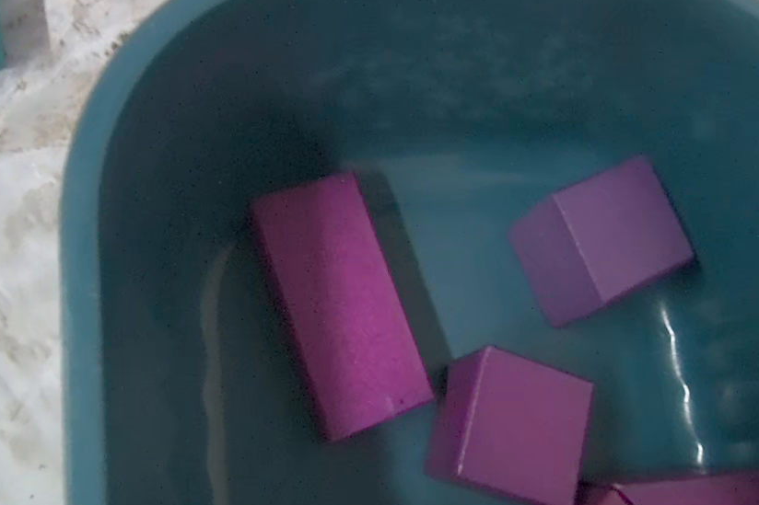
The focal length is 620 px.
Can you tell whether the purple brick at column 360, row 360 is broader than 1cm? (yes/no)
Yes.

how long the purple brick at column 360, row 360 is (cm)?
About 5.8cm.

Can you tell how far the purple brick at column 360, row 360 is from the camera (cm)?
Its depth is about 14.9cm.

